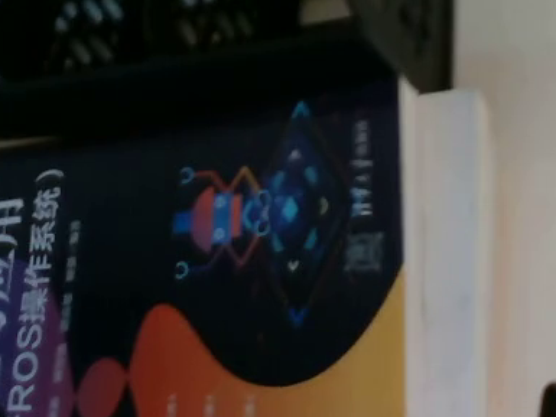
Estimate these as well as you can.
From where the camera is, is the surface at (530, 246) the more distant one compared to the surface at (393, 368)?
yes
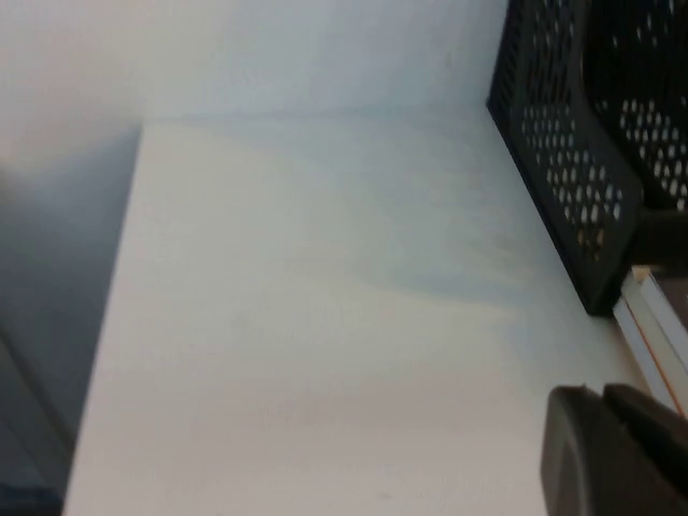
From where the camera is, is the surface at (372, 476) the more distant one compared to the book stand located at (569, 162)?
no
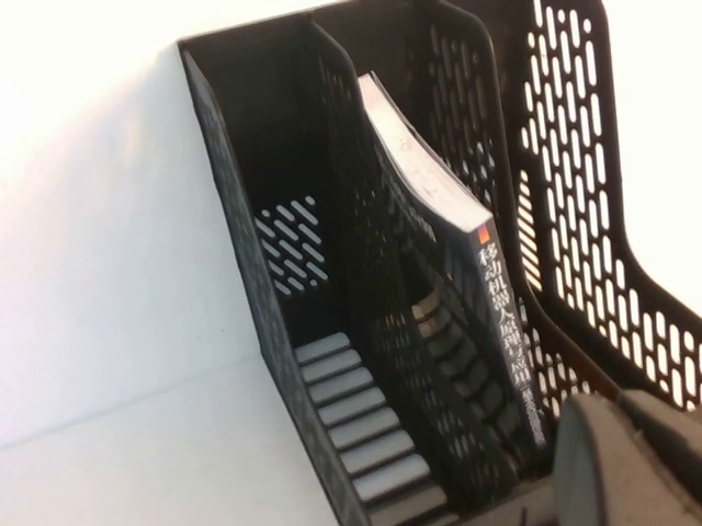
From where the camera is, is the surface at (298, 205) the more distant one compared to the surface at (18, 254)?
yes
